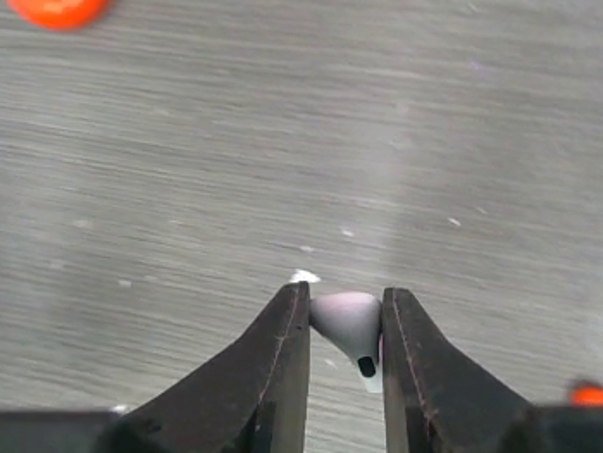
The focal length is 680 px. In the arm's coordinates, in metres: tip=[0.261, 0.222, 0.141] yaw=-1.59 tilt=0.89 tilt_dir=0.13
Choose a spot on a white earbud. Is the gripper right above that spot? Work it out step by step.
White earbud: pixel (343, 317)
Where the gripper would land: (346, 302)
Gap right in the picture ≈ 0.001 m
Gap up in the picture ≈ -0.002 m
Picture right, in the arm's axes = (cos(yaw), sin(yaw)) = (cos(-1.59), sin(-1.59)) = (-0.019, -1.000)
Picture up, in the arm's axes = (-sin(yaw), cos(yaw)) = (1.000, -0.019)
Move = gap right × picture right + gap up × picture up = 0.001 × (-0.019, -1.000) + (-0.002) × (1.000, -0.019) = (-0.002, -0.001) m
Goal = tip + move = (0.261, 0.222) + (-0.002, -0.001) = (0.259, 0.221) m
Length of the move = √((-0.002)² + (-0.001)²) = 0.002 m
Lined up (within 0.02 m)? 0.002 < 0.02, so yes
